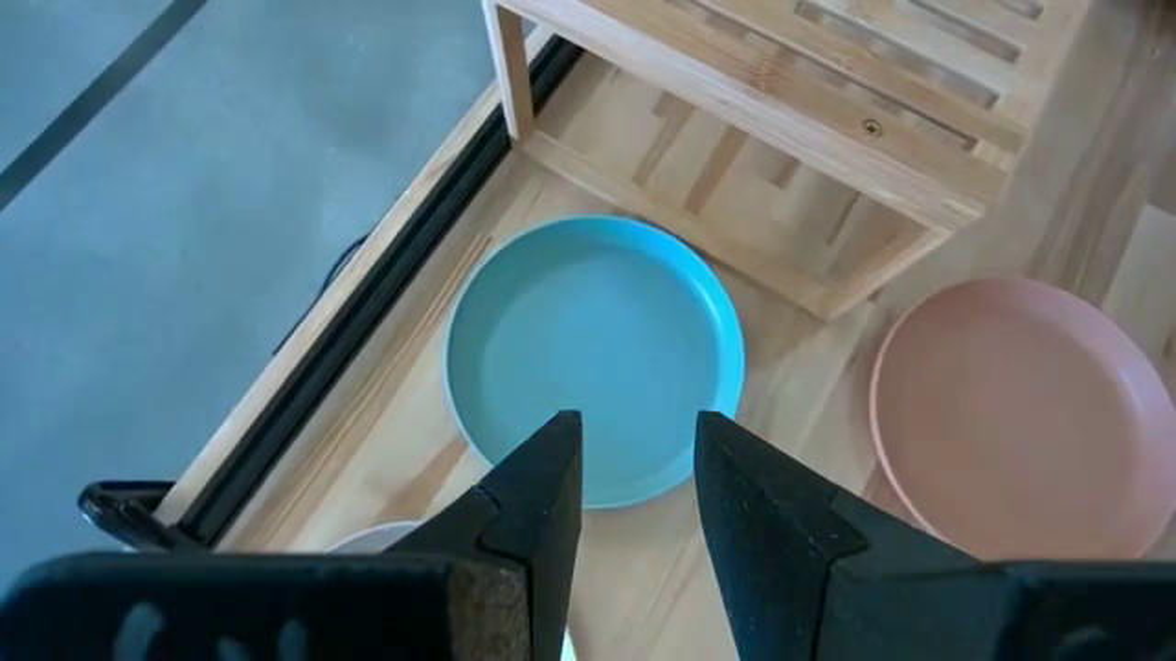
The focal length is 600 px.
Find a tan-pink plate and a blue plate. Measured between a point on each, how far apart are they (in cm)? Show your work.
Tan-pink plate: pixel (1022, 414), depth: about 38.1 cm
Blue plate: pixel (594, 327), depth: about 39.6 cm
Offset in the image plane: about 28.3 cm
Depth offset = 39.6 - 38.1 = 1.5 cm
Total distance = sqrt(offset in the image plane^2 + depth offset^2) = sqrt(28.3^2 + 1.5^2) = 28.3 cm
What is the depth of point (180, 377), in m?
1.269
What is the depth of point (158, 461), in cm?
122.7
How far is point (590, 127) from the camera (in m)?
0.438
